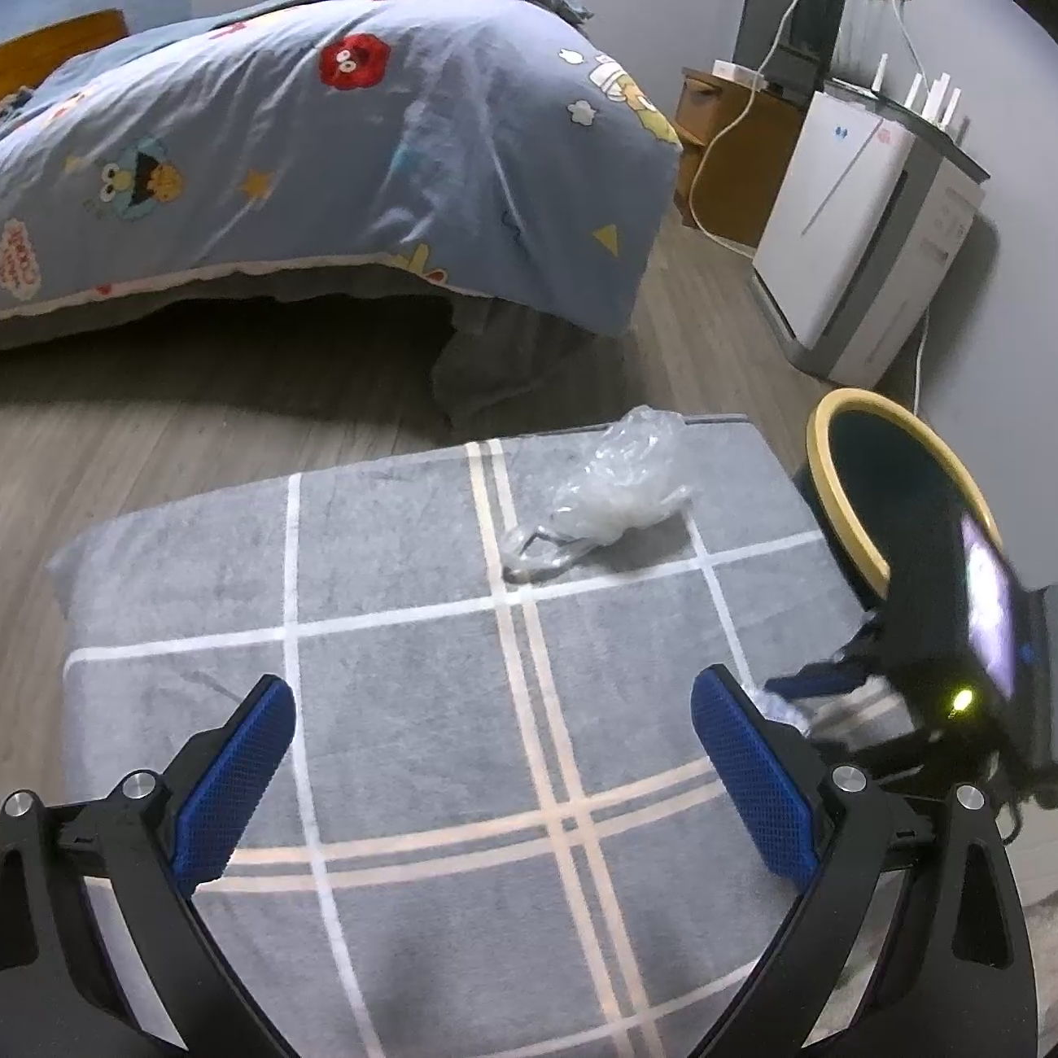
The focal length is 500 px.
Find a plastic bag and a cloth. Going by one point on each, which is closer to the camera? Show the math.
Plastic bag: pixel (618, 487), depth ≈ 26.8 cm
Cloth: pixel (413, 692), depth ≈ 24.1 cm
Comparison: 24.1 < 26.8
Answer: cloth
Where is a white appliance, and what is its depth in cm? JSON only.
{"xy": [860, 243], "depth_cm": 57.7}
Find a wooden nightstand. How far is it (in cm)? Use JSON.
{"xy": [730, 163], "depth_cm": 96.4}
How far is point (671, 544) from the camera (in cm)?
29.8
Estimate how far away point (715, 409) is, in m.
0.722
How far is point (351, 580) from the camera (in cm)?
26.8
